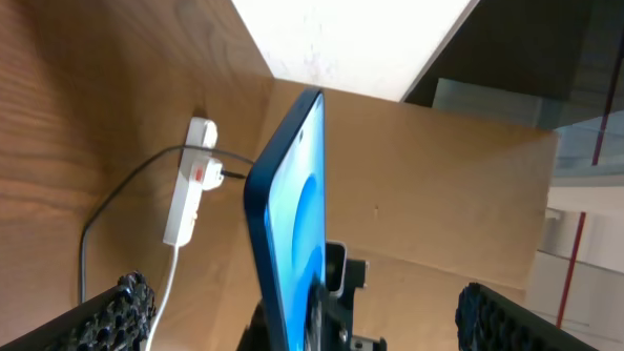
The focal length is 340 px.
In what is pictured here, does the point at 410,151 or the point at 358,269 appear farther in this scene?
the point at 410,151

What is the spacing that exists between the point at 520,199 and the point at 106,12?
36.34 inches

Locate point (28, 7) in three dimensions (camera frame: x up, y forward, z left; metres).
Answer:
(0.121, 0.241, 0.204)

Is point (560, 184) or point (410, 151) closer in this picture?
point (410, 151)

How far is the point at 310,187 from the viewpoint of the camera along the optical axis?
145mm

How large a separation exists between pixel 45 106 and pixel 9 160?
0.050 meters

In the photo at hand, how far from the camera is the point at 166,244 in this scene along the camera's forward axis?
0.543m

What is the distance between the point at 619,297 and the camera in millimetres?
2474

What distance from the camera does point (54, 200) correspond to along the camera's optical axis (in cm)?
30.1

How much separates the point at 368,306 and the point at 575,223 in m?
2.544

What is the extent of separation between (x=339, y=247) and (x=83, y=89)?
0.271 m

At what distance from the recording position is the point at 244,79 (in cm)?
73.4

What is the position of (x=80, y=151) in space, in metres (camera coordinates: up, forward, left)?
(0.023, 0.319, 0.221)

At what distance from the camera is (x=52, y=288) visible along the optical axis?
0.321 m

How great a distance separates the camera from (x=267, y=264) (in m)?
0.105

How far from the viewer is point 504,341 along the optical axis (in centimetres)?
7.6

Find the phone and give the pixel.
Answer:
(298,232)
